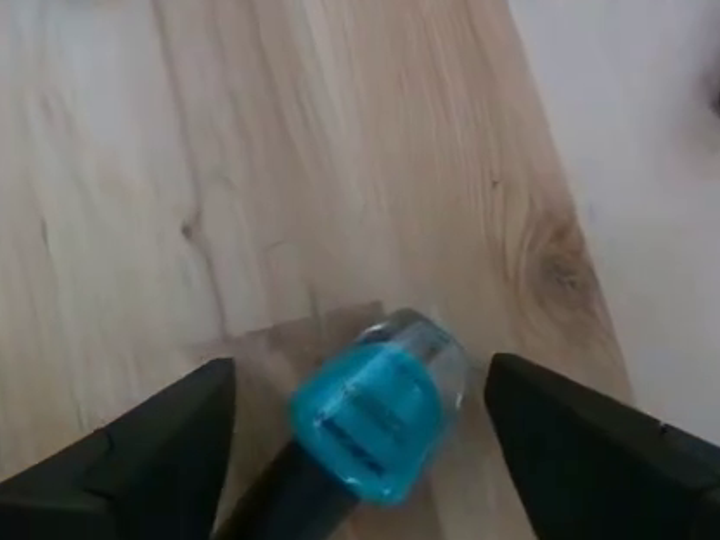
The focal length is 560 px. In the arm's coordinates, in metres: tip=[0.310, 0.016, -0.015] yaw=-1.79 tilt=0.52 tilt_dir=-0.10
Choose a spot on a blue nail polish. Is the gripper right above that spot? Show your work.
Blue nail polish: at (367, 419)
Where the gripper would land: (370, 376)
Gap right in the image: about -0.001 m
Gap up in the image: about -0.006 m
Image right, in the arm's axes = (cos(yaw), sin(yaw)) = (cos(-1.79), sin(-1.79)) = (-0.217, -0.976)
Image up, in the arm's axes = (-sin(yaw), cos(yaw)) = (0.976, -0.217)
Move = gap right * image right + gap up * image up = -0.001 * (-0.217, -0.976) + (-0.006) * (0.976, -0.217) = (-0.006, 0.002) m
New position = tip + move = (0.310, 0.016) + (-0.006, 0.002) = (0.304, 0.018) m
Length of the move = sqrt((-0.006)^2 + 0.002^2) = 0.006 m
Lined up (within 0.02 m)? 0.006 < 0.02, so yes
